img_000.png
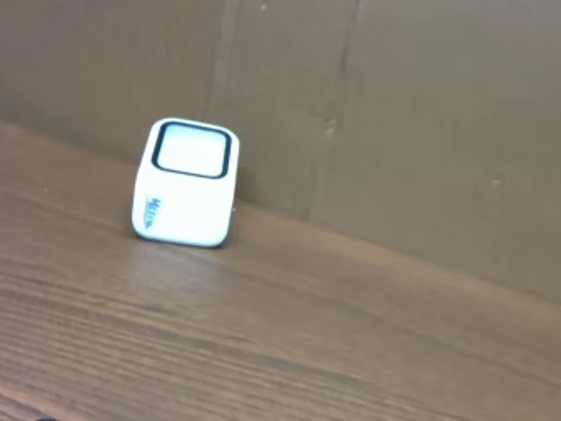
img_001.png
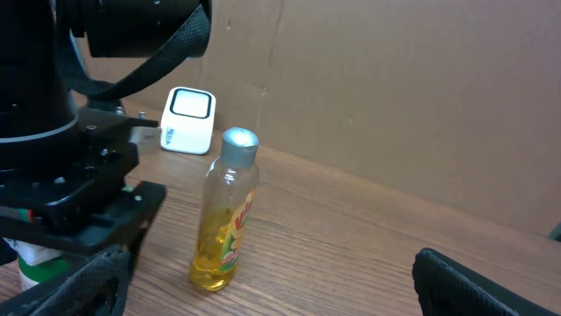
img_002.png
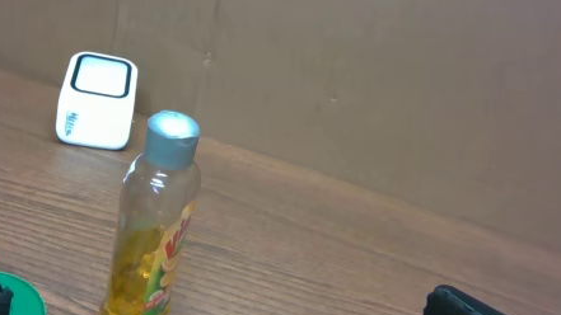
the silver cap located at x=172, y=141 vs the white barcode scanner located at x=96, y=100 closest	silver cap
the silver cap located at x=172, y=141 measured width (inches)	1.1
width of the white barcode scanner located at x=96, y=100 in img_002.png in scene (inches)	3.6
